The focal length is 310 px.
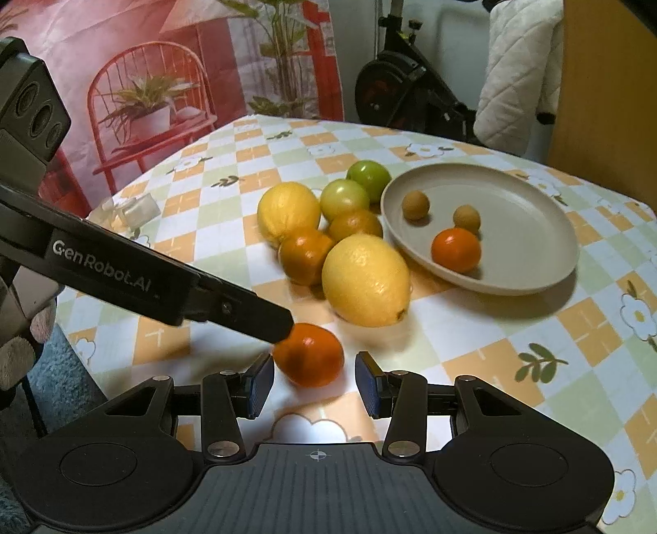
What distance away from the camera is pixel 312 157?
41.7cm

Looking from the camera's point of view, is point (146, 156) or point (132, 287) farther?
point (146, 156)

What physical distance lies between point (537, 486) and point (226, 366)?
0.656ft

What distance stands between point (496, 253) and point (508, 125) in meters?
0.618

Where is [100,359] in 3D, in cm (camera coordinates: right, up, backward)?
(-19.1, -6.4, -21.9)

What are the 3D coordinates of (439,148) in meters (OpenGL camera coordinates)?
(0.190, 0.214, -0.409)

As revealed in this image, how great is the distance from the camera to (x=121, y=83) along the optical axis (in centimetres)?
65.3

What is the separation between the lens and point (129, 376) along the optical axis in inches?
8.09

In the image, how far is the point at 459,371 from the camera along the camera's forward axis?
7.03 inches

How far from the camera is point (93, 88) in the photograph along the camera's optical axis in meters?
0.603

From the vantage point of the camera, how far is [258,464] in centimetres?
5.3

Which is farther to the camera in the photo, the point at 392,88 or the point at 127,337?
the point at 392,88

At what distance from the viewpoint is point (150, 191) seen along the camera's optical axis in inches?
16.96

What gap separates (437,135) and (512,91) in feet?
1.906

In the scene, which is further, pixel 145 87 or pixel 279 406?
pixel 145 87

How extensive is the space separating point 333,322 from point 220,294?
0.378ft

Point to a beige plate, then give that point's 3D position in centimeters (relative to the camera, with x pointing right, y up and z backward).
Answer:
[522, 230], at (20.4, 5.7, -25.1)

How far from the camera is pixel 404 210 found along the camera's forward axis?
27.5 centimetres
